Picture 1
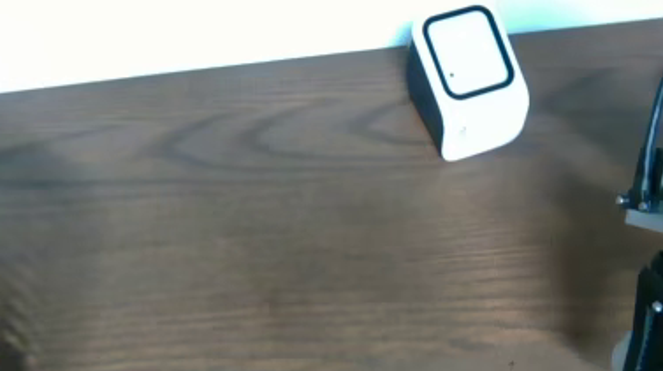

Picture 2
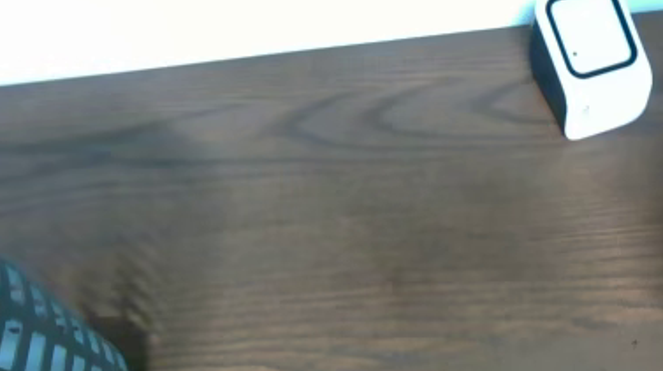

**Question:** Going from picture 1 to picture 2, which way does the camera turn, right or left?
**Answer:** Left

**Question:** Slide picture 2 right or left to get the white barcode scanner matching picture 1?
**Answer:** Left

